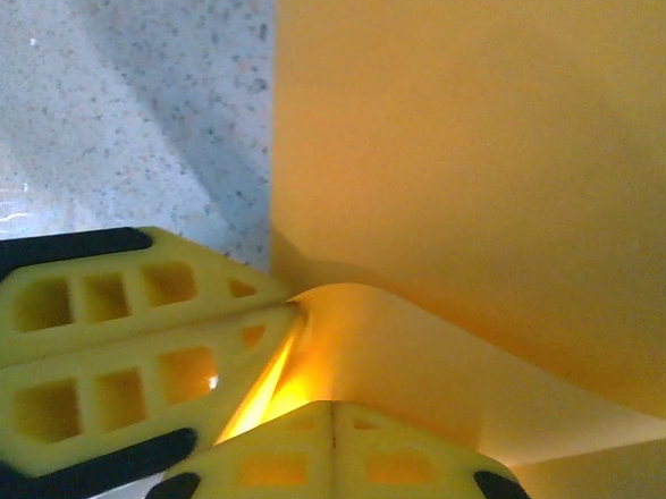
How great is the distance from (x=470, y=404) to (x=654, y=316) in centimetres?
3.1

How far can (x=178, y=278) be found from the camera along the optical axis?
3.87 inches

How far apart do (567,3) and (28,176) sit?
0.288 meters

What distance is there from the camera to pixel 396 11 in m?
0.081

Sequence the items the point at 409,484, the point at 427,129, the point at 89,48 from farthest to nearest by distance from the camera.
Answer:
1. the point at 89,48
2. the point at 427,129
3. the point at 409,484

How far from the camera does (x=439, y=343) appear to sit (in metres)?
0.081

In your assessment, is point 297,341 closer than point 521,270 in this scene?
No

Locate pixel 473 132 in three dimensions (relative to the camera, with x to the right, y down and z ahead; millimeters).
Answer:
(24, -20, 75)

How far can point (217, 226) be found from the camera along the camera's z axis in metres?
0.131

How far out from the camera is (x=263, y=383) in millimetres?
91

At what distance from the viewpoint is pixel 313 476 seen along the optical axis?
0.062m

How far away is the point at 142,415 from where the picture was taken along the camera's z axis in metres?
0.082

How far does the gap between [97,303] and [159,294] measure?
12 mm

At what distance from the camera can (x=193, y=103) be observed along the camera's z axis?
5.10 inches

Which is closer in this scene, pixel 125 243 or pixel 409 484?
pixel 409 484

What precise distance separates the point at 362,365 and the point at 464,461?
0.030 meters

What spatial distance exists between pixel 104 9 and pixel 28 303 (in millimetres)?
123

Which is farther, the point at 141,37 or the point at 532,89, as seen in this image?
the point at 141,37

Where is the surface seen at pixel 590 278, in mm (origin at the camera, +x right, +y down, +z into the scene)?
(39, 4, 66)

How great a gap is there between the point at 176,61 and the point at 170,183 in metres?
0.037

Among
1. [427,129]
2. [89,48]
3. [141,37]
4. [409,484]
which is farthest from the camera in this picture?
[89,48]

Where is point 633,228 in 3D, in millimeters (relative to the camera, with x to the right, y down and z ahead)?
(42, -3, 62)

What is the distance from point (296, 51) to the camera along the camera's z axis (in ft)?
0.324
